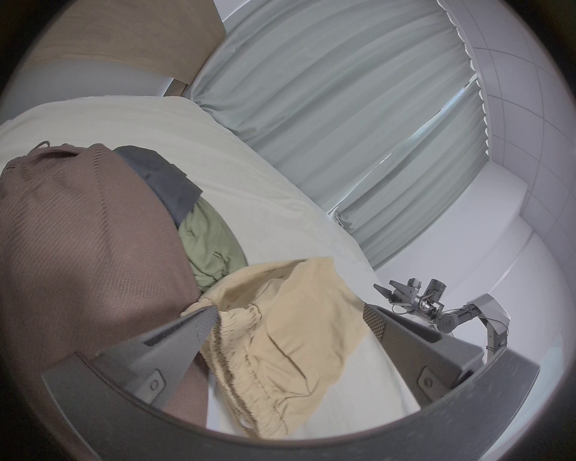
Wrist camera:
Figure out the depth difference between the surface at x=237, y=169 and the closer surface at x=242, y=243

Roughly 22.0 centimetres farther from the camera.

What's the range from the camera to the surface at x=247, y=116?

I'd say 82.4 centimetres.

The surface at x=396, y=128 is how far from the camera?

Maybe 94.7 centimetres.

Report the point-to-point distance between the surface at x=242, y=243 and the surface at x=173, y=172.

16.2 centimetres

